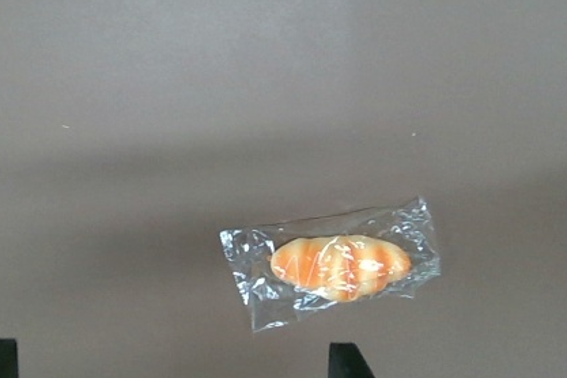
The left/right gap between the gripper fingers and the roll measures 5.4 inches right.
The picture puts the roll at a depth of 19.1 inches.
